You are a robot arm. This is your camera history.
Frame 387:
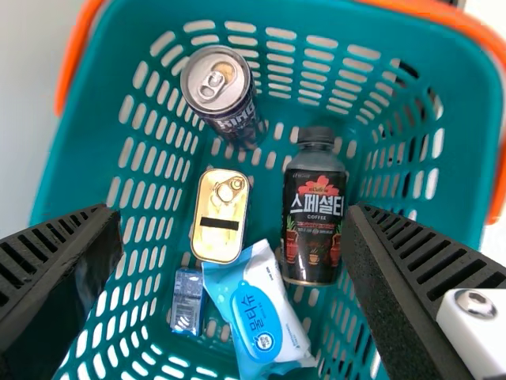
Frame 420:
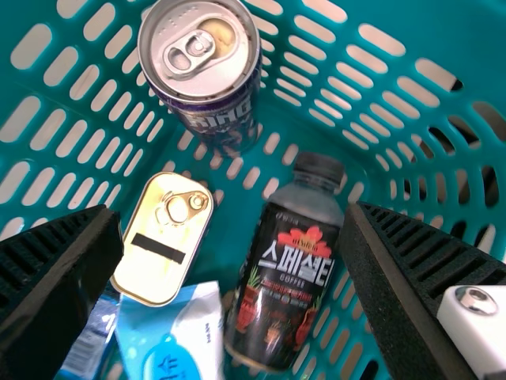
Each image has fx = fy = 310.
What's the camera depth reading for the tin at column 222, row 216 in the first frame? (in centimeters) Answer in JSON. {"result_cm": 33.5}
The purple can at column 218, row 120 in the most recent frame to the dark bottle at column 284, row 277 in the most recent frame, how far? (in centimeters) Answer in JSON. {"result_cm": 12.2}
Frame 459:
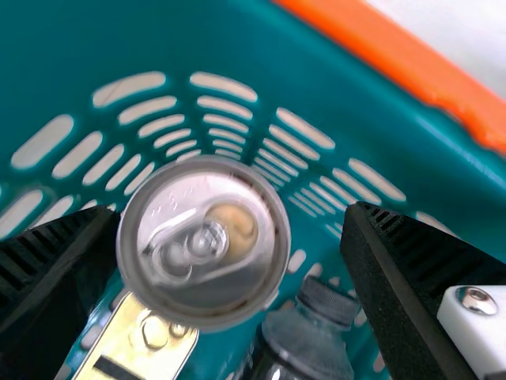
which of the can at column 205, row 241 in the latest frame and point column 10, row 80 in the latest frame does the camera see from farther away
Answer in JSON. {"result": "can at column 205, row 241 in the latest frame"}
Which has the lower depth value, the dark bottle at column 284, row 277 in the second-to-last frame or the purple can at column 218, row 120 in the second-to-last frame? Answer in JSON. {"result": "purple can"}
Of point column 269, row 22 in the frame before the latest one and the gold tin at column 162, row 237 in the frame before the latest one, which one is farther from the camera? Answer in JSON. {"result": "gold tin at column 162, row 237 in the frame before the latest one"}
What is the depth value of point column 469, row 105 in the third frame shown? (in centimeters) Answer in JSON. {"result_cm": 7.1}
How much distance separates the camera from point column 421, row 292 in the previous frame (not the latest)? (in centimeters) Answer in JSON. {"result_cm": 7.3}
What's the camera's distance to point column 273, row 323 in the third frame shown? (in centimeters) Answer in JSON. {"result_cm": 20.0}
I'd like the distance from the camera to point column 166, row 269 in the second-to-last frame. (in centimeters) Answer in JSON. {"result_cm": 23.6}
